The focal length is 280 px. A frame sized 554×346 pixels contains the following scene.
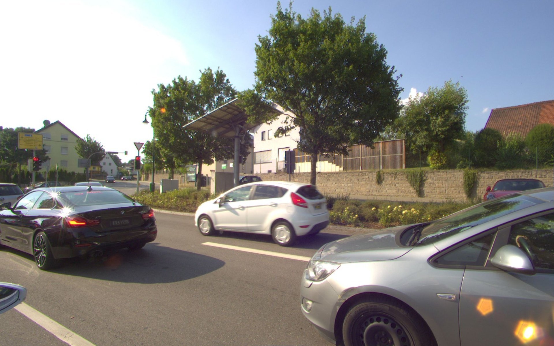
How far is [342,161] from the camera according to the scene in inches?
1171

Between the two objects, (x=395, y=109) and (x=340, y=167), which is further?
(x=340, y=167)

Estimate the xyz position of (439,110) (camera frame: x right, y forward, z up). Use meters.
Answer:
(12.06, 21.14, 4.86)

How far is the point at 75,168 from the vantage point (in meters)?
60.9

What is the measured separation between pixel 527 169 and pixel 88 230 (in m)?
22.7

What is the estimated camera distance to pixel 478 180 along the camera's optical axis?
720 inches

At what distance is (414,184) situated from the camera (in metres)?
21.2

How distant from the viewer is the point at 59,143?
194 ft

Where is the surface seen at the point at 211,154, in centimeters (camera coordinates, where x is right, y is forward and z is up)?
(-423, 1806, 143)

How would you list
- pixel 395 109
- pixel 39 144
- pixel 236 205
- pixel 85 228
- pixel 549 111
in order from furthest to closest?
pixel 549 111
pixel 39 144
pixel 395 109
pixel 236 205
pixel 85 228

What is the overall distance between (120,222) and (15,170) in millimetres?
60105

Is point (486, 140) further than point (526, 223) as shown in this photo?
Yes

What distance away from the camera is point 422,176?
20823 millimetres

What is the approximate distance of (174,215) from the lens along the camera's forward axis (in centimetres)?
1222

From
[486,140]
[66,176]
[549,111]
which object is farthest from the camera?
[66,176]

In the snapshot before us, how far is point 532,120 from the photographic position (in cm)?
3211

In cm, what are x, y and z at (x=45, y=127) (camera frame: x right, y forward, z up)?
(-4753, 5796, 1002)

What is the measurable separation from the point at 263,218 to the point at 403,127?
19.6 meters

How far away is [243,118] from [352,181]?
44.6ft

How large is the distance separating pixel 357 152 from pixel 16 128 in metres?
49.4

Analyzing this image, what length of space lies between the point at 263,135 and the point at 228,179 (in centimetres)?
2793

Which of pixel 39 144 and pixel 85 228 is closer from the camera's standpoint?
pixel 85 228

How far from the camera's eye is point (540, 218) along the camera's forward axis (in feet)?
5.92
